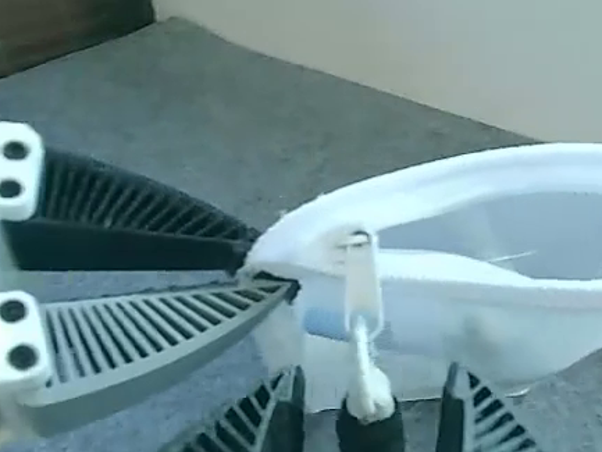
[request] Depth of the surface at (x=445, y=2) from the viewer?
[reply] about 53.4cm
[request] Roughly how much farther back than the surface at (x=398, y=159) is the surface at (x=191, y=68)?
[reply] about 17.1cm
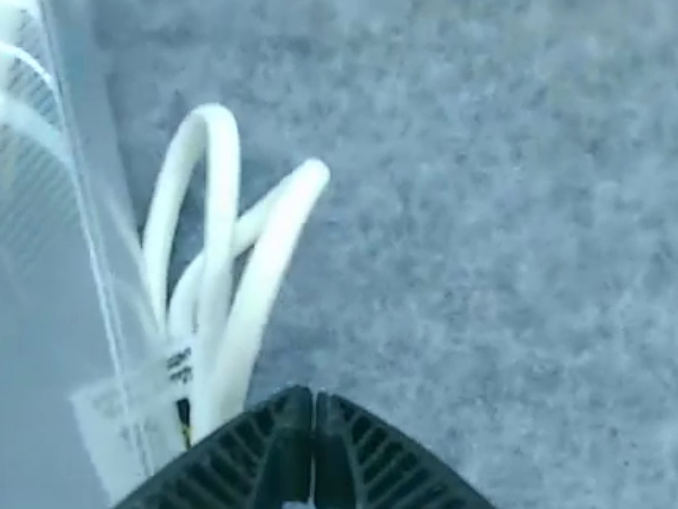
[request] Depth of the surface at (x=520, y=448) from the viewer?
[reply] about 14.1cm
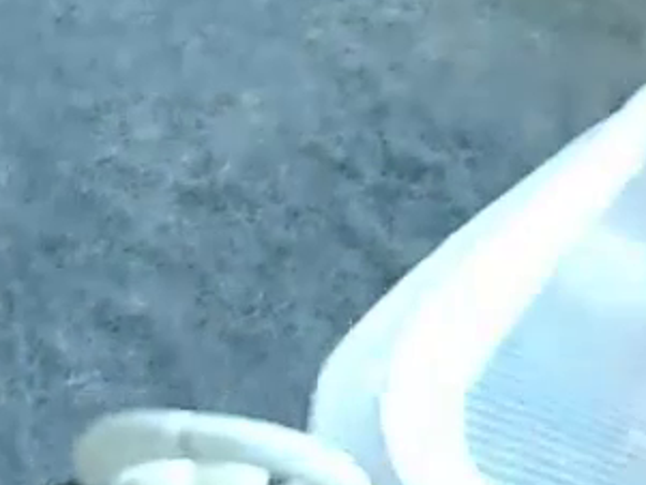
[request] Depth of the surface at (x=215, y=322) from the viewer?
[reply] about 23.4cm
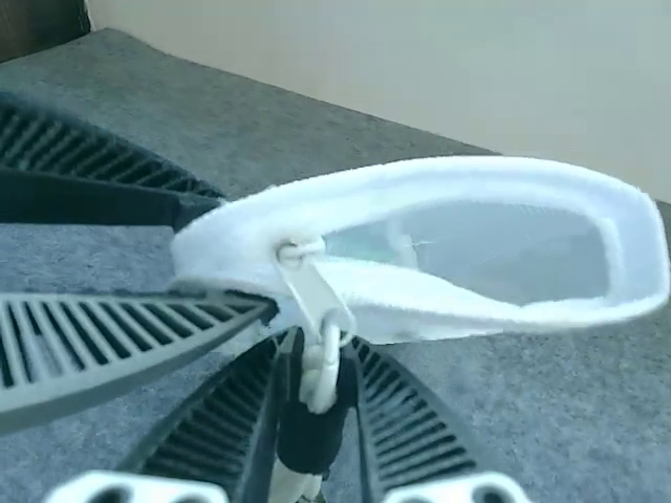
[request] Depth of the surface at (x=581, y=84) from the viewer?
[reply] about 44.5cm
